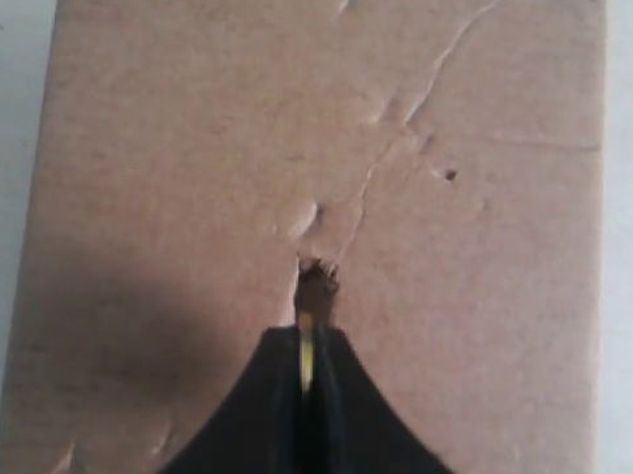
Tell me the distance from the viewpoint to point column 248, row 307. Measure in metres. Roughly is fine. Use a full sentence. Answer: Point column 248, row 307 lies at roughly 0.14 m from the camera.
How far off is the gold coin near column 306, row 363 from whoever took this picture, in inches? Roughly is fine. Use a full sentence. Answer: In camera coordinates, the gold coin near column 306, row 363 has a depth of 4 in.
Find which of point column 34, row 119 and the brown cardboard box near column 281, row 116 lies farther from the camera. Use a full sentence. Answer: Of point column 34, row 119 and the brown cardboard box near column 281, row 116, the more distant from the viewpoint is point column 34, row 119.
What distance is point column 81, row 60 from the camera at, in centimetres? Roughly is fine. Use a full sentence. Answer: Relative to the camera, point column 81, row 60 sits at a depth of 14 cm.
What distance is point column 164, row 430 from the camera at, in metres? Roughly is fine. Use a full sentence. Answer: From where the picture was taken, point column 164, row 430 is about 0.14 m away.
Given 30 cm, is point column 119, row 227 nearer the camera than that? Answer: yes
